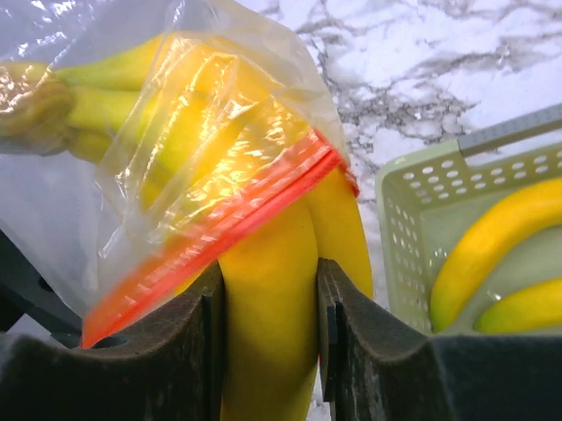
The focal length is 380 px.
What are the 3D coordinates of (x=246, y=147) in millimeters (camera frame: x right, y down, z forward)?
(-11, -20, 122)

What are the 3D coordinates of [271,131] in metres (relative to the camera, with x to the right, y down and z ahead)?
(-0.003, -0.025, 0.123)

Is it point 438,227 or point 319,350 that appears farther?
point 438,227

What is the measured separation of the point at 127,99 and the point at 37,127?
3.6 centimetres

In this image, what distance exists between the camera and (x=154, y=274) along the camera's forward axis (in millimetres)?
125

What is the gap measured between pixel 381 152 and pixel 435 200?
0.091 m

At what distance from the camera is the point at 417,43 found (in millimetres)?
415

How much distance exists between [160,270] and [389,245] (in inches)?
7.40

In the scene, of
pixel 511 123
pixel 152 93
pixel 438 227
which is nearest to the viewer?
pixel 152 93

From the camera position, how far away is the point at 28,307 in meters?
0.171

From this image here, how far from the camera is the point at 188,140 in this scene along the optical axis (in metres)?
0.127

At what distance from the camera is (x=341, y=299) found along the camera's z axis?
3.87 inches

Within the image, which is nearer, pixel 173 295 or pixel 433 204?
pixel 173 295

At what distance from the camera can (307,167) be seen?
11.5 centimetres

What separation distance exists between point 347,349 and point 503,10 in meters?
0.421

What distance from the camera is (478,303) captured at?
295mm

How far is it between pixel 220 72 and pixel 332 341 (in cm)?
9.4

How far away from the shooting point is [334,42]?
49.1cm

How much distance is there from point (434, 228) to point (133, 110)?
0.277m

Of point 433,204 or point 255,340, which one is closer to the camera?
point 255,340

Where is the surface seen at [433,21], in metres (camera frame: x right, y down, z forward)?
(0.165, -0.204, 0.411)

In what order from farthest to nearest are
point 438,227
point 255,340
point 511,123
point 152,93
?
1. point 438,227
2. point 511,123
3. point 152,93
4. point 255,340

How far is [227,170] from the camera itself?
122 mm
